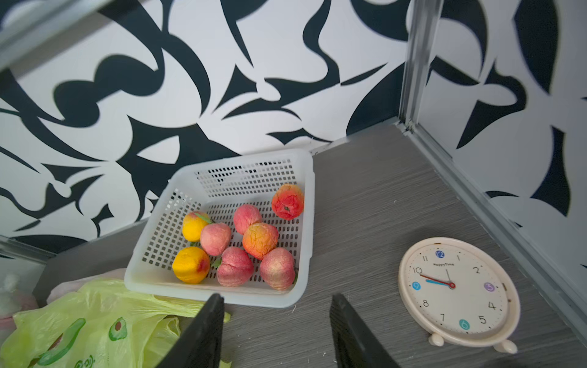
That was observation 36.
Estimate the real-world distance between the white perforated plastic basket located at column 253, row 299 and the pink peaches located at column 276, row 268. The distance of the white perforated plastic basket located at column 253, row 299 from the pink peaches located at column 276, row 268 is about 6.5 cm.
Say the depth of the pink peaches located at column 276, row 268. The pink peaches located at column 276, row 268 are at a depth of 33.1 cm.
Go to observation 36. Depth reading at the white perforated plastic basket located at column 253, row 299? The depth of the white perforated plastic basket located at column 253, row 299 is 27.5 cm.
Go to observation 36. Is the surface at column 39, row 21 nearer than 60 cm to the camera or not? Yes
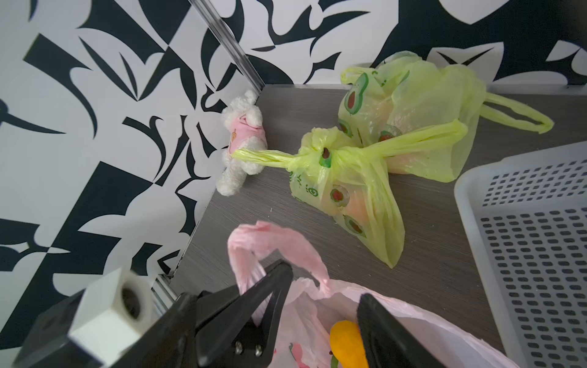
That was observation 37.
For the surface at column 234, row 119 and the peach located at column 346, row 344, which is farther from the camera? Between the surface at column 234, row 119 and the peach located at column 346, row 344, the greater distance from the camera belongs to the surface at column 234, row 119.
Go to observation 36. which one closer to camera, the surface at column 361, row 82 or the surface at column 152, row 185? Comparing the surface at column 361, row 82 and the surface at column 152, row 185, the smaller distance from the camera belongs to the surface at column 361, row 82.
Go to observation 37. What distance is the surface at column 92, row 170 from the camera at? Seen from the camera, the surface at column 92, row 170 lies at a depth of 48.6 cm.
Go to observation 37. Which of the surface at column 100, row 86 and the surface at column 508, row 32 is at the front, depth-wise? In the comparison between the surface at column 100, row 86 and the surface at column 508, row 32, the closer to the camera is the surface at column 508, row 32.
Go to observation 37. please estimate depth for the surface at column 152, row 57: From the lens, the surface at column 152, row 57 is about 52.1 cm away.
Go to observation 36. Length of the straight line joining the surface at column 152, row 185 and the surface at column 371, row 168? The distance from the surface at column 152, row 185 to the surface at column 371, row 168 is 56.1 cm.
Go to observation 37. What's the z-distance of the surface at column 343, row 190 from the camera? The depth at the surface at column 343, row 190 is 32.6 cm.
